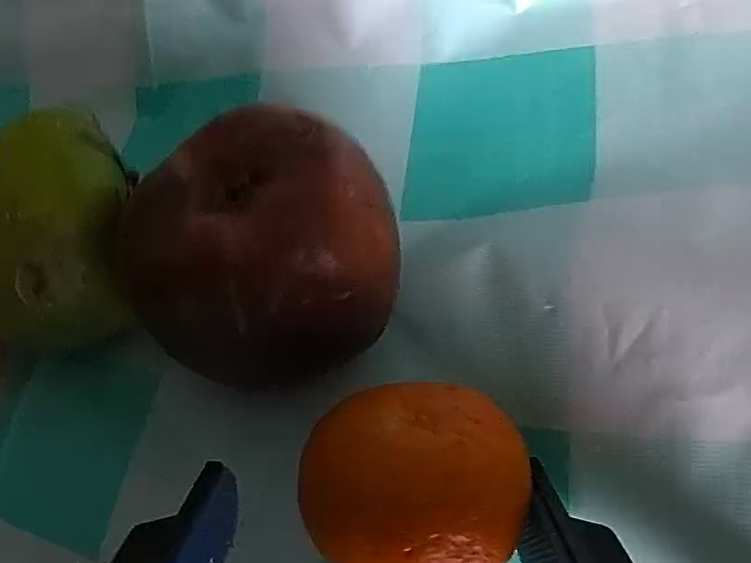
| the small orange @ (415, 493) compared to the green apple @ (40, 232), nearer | The small orange |
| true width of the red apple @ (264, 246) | 60 millimetres |
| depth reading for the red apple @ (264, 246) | 102 millimetres |
